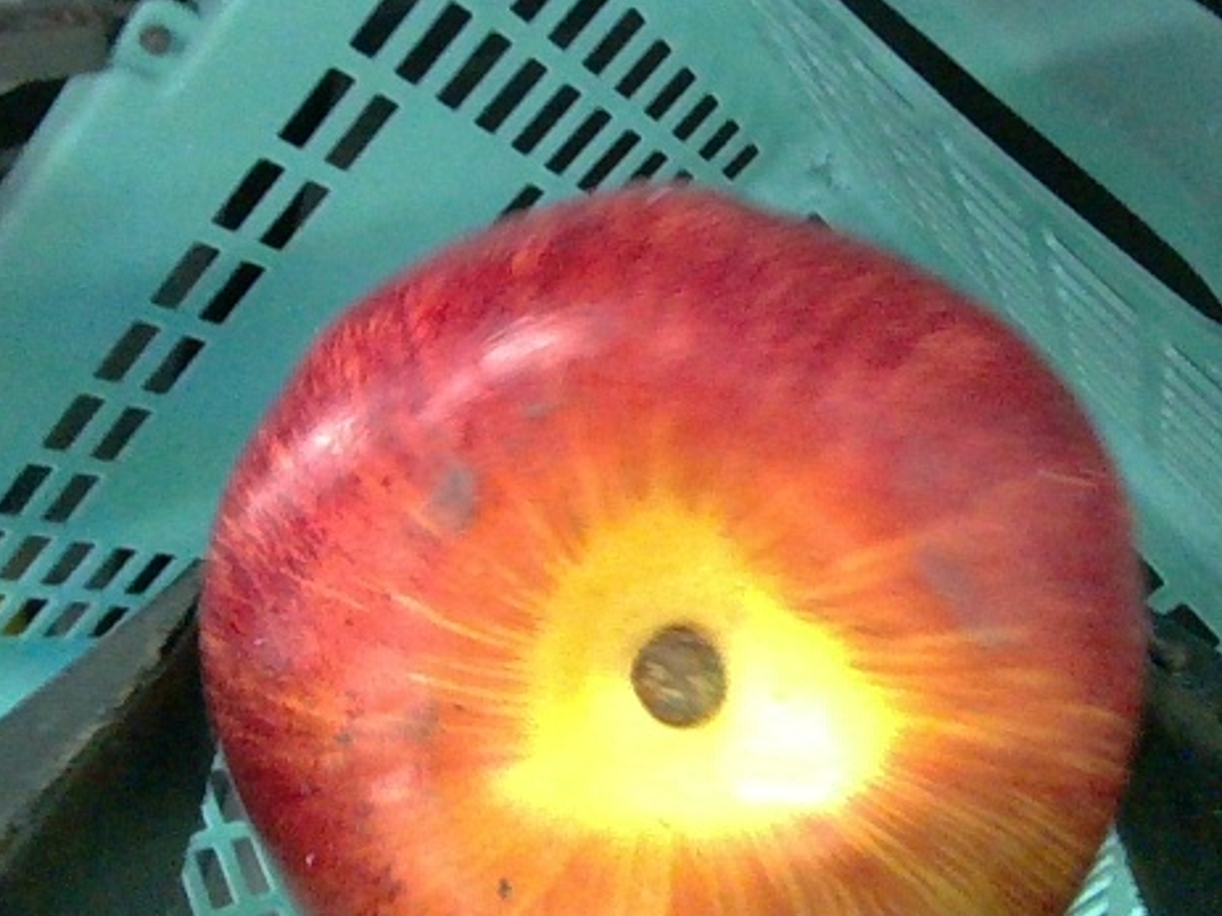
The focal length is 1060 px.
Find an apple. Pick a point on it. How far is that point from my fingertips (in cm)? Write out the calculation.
Where the fingertips would meet: at (639, 607), depth ≈ 10.0 cm
Apple: at (671, 608), depth ≈ 6.9 cm
Ahead = object depth - fingertip depth = 6.9 - 10.0 = -3.1 cm
Right of the fingertips ≈ 0.0 cm
Down from the fingertips ≈ -0.7 cm
Straight-line distance = √(ahead² + right² + down²) = √((-3.1)² + 0.0² + (-0.7)²) = 3.2 cm
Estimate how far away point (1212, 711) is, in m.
0.076
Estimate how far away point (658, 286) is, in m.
0.068
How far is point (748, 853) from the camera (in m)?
0.067
